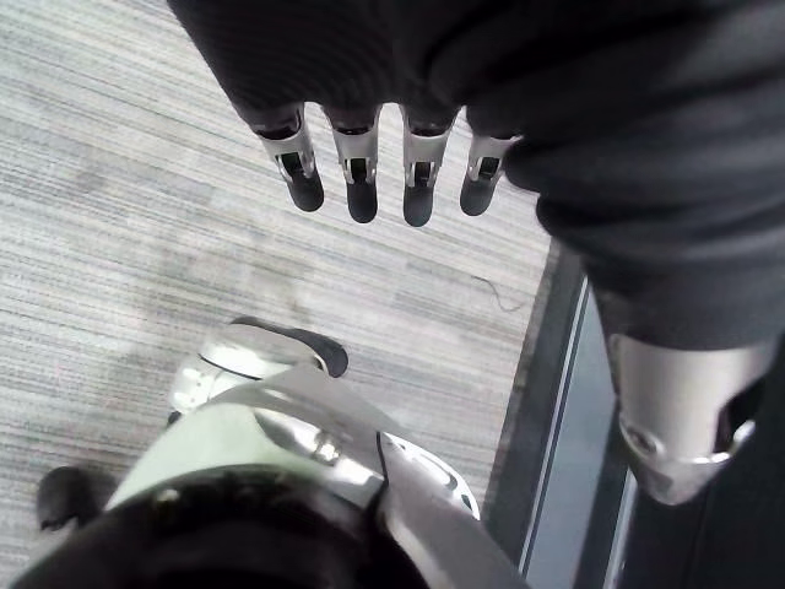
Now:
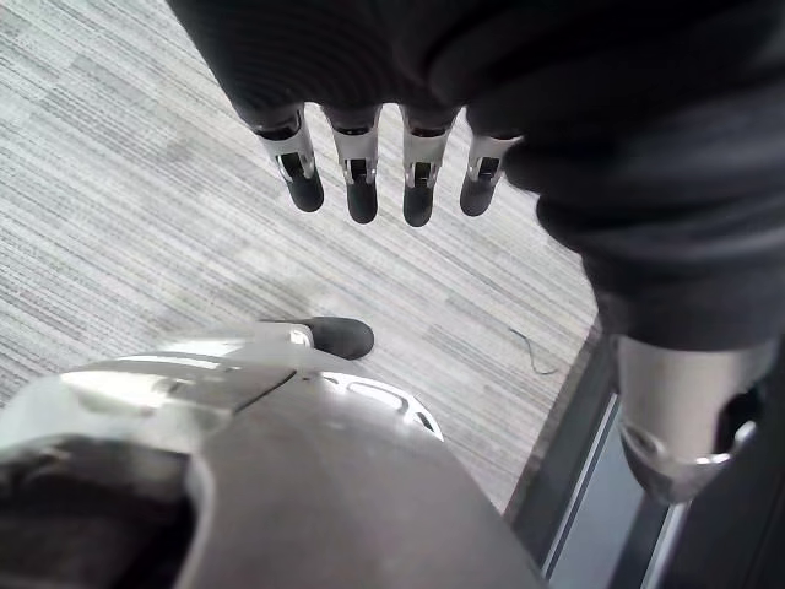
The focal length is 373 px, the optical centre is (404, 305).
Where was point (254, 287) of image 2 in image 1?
[214, 301]
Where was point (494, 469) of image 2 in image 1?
[483, 406]
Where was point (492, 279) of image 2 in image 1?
[445, 232]
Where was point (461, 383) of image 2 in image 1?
[438, 339]
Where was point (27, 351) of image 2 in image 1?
[9, 420]
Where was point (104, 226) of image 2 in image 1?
[40, 278]
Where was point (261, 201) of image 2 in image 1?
[194, 211]
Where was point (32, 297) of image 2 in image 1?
out of view
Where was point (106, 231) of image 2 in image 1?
[43, 283]
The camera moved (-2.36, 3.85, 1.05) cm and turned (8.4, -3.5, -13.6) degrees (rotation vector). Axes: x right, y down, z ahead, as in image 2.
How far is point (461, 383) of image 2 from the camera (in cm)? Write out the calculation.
In image 1: (438, 339)
Lens distortion: small
Corrected for the turn = (438, 339) rotated by (-8.4, 3.5, 13.6) degrees = (446, 405)
Parallax in y = 405 − 383 = 22 px
Pixels from centre = 405 − 305 = 100 px
Depth = (focal length × move down − pixels from centre × move ahead) ÷ parallax = (373 × 3.85 − 100 × 1.05) ÷ 22 = (1436.05 − 105) ÷ 22 = 1331.05 ÷ 22 = 60.5 cm
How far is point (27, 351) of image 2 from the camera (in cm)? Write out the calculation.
In image 1: (9, 420)
Lens distortion: small
Corrected for the turn = (9, 420) rotated by (-8.4, 3.5, 13.6) degrees = (20, 379)
Parallax in y = 379 − 351 = 28 px
Pixels from centre = 379 − 305 = 74 px
Depth = (focal length × move down − pixels from centre × move ahead) ÷ parallax = (373 × 3.85 − 74 × 1.05) ÷ 28 = (1436.05 − 77.7) ÷ 28 = 1358.35 ÷ 28 = 48.5 cm
